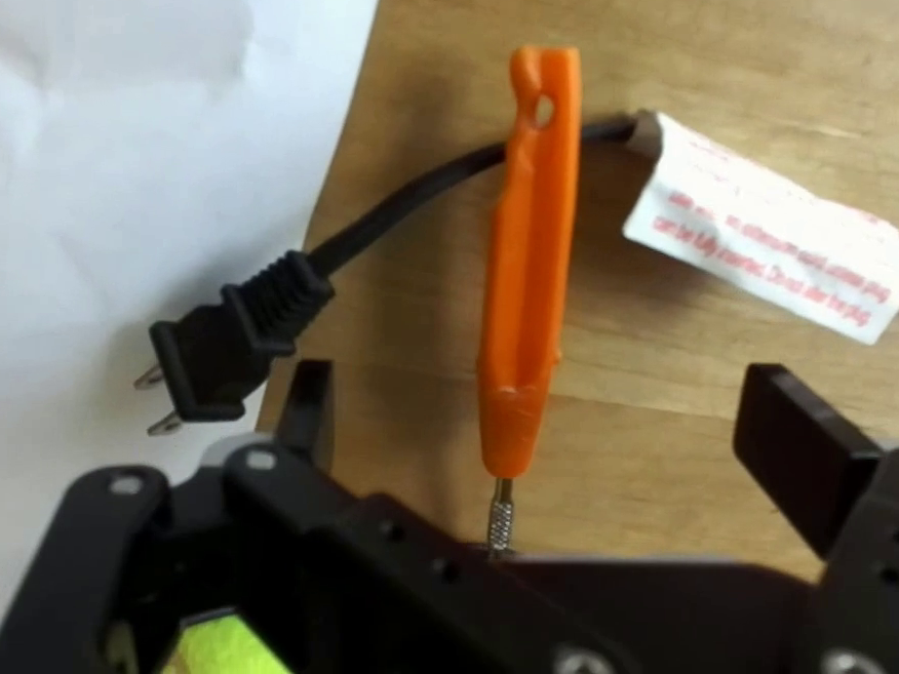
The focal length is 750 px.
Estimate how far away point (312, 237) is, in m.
0.177
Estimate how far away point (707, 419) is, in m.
0.210
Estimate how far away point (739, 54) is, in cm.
16.3
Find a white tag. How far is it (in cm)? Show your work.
Location: (771, 228)
Edges: (743, 289), (792, 181)
Span in the image = sqrt((792 - 743)^2 + (289 - 181)^2) = 119 px
Physical span ≈ 2.5 cm
Distance = focal length * physical span / span in the image = 750 * 2.5 / 119 = 15.8 cm
